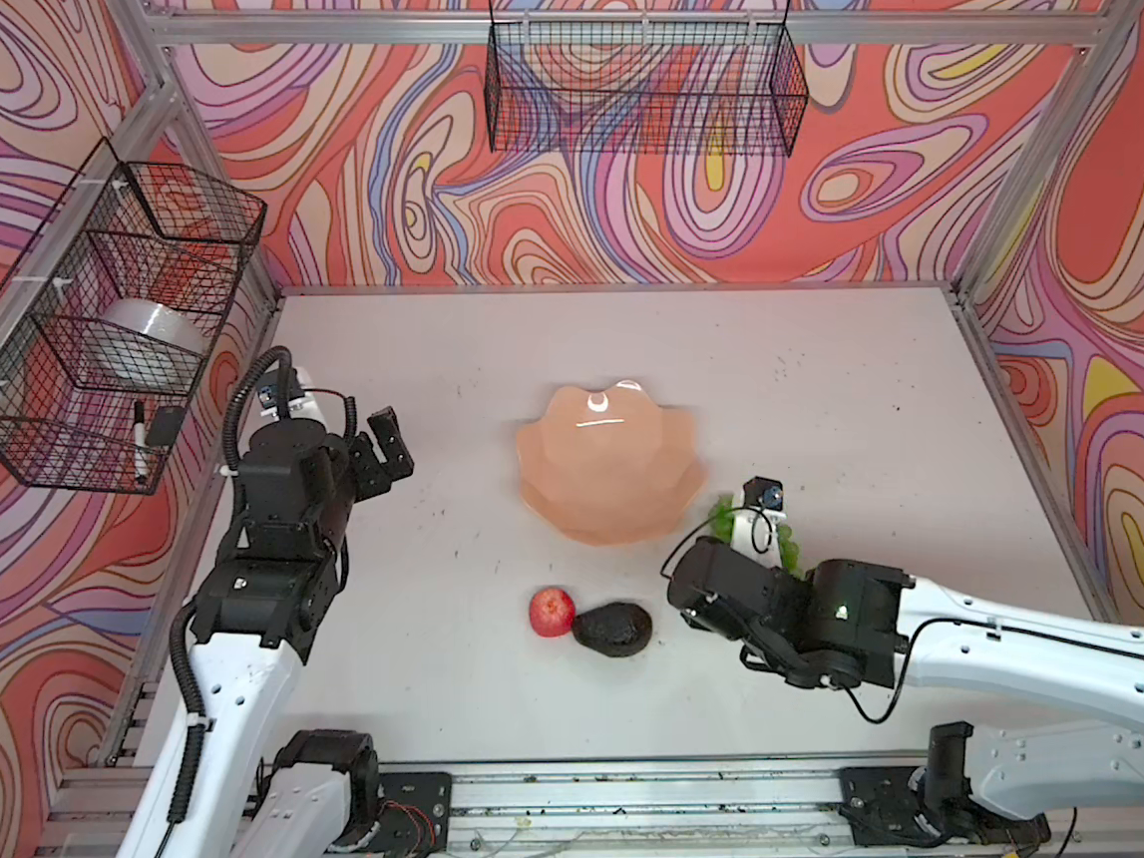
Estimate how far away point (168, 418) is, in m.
0.75
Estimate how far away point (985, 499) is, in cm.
99.5
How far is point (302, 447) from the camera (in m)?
0.55
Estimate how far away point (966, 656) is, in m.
0.48
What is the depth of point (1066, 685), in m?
0.45
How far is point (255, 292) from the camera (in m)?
1.23
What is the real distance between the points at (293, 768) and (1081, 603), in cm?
91.4
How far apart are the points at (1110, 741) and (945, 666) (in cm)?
17.2
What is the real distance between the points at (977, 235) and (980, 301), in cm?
11.7
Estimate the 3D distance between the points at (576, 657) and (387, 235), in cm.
72.0
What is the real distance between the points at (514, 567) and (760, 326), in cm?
56.3
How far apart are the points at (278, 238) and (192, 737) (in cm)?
89.0
